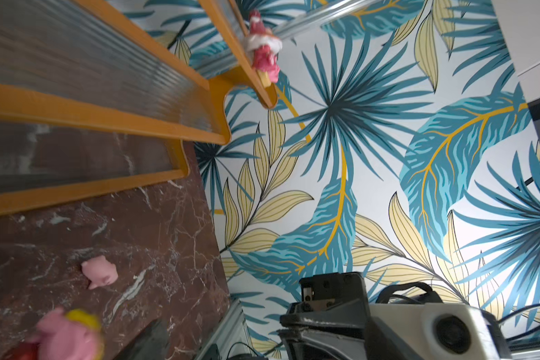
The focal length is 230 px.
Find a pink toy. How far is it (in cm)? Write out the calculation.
Position in the image: (100, 271)
Endpoints: (95, 257), (104, 286)
Size in the image = √((104 - 95)² + (286 - 257)²) = 30 px
Actual size ≈ 4.0 cm
Distance = focal length · actual size / size in the image = 230 · 4.0 / 30 = 30.7 cm
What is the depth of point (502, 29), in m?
0.62
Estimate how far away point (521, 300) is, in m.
0.63
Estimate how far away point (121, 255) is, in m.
0.39
